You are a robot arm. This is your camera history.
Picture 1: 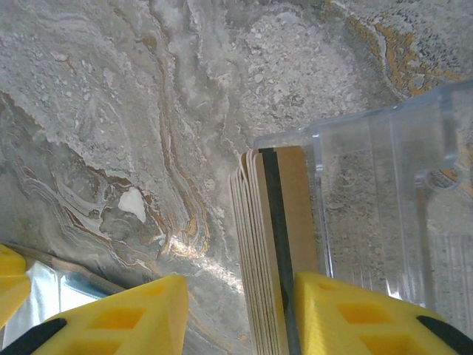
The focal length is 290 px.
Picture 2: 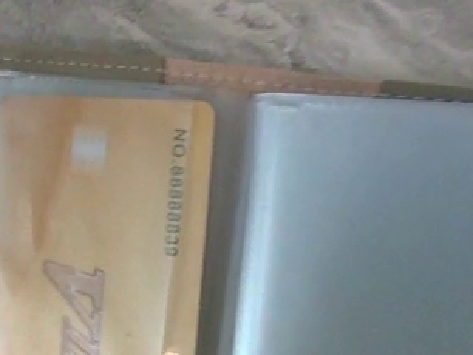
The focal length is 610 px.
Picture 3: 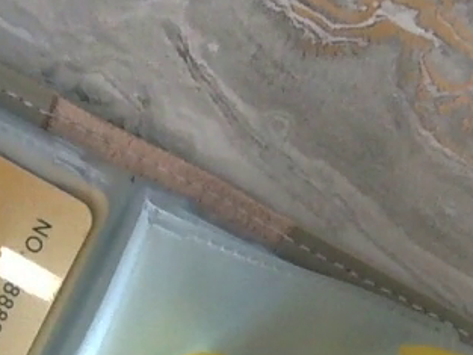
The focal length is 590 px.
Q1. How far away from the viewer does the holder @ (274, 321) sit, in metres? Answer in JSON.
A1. {"answer_m": 0.099}

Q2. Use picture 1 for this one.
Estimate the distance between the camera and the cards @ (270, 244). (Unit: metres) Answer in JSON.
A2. {"answer_m": 0.091}

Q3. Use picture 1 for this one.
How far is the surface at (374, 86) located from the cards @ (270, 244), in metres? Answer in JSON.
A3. {"answer_m": 0.079}

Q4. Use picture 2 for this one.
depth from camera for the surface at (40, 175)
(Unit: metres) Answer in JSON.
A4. {"answer_m": 0.137}

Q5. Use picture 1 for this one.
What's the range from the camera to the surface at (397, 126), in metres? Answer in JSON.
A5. {"answer_m": 0.116}

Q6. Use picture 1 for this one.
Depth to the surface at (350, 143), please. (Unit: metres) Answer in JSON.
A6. {"answer_m": 0.123}

